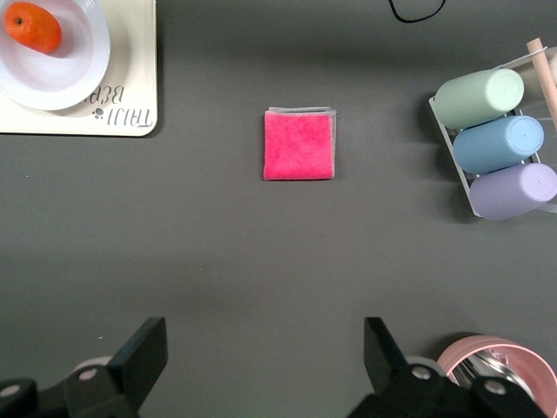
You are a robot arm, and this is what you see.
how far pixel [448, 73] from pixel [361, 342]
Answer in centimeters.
About 50.0 centimeters.
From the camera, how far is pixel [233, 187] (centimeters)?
About 59.8 centimeters.
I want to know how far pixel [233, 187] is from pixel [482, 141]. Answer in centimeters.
About 39.4 centimeters.
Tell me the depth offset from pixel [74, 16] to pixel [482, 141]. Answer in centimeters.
About -9.3 centimeters.
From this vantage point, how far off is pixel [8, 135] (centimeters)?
About 59.9 centimeters.
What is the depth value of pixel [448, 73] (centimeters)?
About 56.5 centimeters.
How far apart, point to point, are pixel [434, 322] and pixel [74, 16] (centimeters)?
About 83.2 centimeters.
